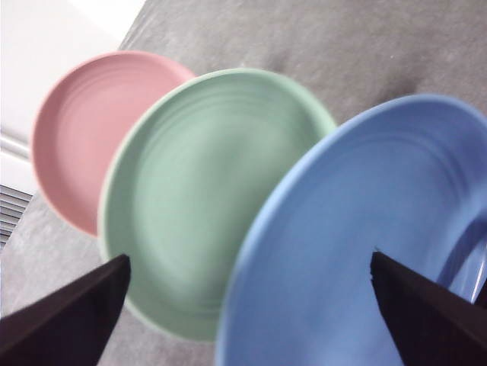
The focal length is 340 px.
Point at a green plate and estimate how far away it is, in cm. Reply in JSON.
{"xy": [191, 197], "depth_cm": 24.6}
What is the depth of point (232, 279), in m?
0.12
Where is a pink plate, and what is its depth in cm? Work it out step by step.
Position in the image: (91, 130)
Edges: (48, 203), (141, 52)
Size in pixels = sqrt((141 - 48)^2 + (203 - 52)^2) = 177 px
Real size ≈ 17.2 cm
Depth = focal length * real size / size in pixels = 340 * 17.2 / 177 = 33.0 cm
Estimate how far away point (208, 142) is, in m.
0.24
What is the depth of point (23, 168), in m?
1.35
